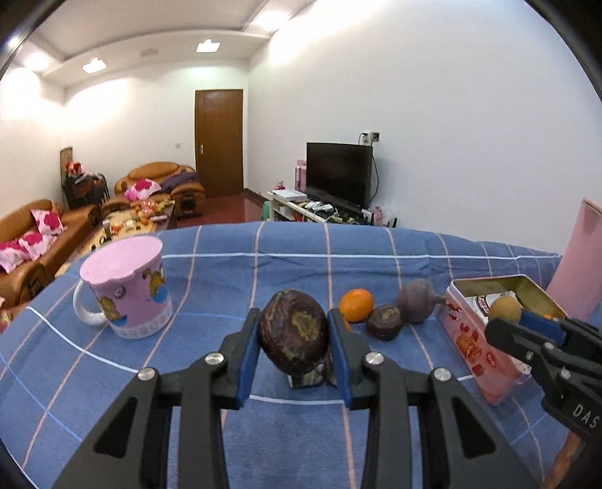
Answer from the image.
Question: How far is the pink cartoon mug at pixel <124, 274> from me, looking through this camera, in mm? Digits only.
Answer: 162

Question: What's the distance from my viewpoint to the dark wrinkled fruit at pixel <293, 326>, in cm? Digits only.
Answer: 10.0

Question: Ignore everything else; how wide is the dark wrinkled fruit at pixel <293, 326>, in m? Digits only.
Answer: 0.036

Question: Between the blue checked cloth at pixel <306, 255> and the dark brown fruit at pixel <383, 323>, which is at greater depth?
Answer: blue checked cloth

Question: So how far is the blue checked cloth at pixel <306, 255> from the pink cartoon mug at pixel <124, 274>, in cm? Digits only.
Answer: 20.6

